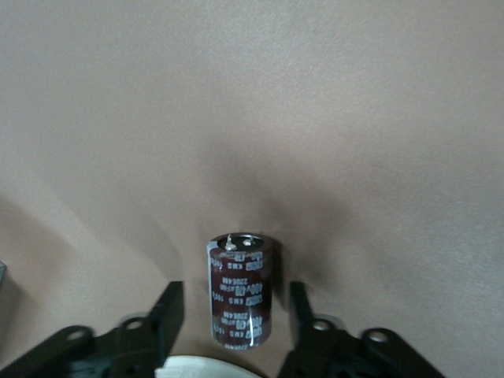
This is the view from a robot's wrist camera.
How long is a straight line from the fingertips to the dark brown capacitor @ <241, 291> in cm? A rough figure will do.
4
